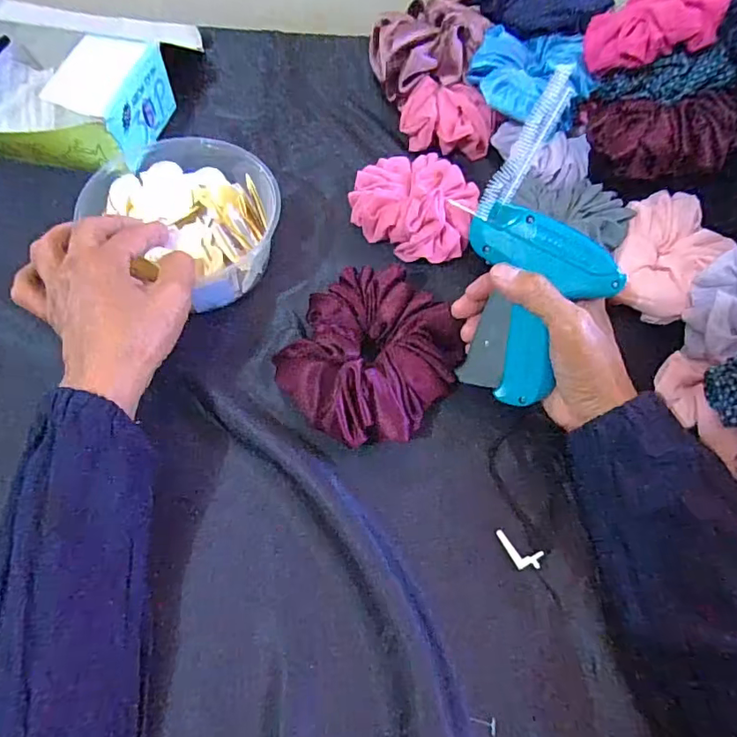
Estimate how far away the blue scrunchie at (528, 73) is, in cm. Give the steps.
Edge pixels: (466, 78), (592, 78)
Actual size: about 11.5 cm
Size in the image = 592 - 466 = 126 px
Focal length: about 520 px
Distance = focal length * actual size / size in the image = 520 * 11.5 / 126 = 47.5 cm
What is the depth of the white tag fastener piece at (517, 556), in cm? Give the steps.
Edge pixels: (495, 533), (543, 557)
Actual size: about 3.4 cm
Size in the image = sqrt((543 - 495)^2 + (557 - 533)^2) = 54 px
Distance = focal length * actual size / size in the image = 520 * 3.4 / 54 = 32.7 cm
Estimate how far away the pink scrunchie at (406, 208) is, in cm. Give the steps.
Edge pixels: (348, 201), (478, 201)
Actual size: about 11.0 cm
Size in the image = 478 - 348 = 130 px
Distance = focal length * actual size / size in the image = 520 * 11.0 / 130 = 44.0 cm
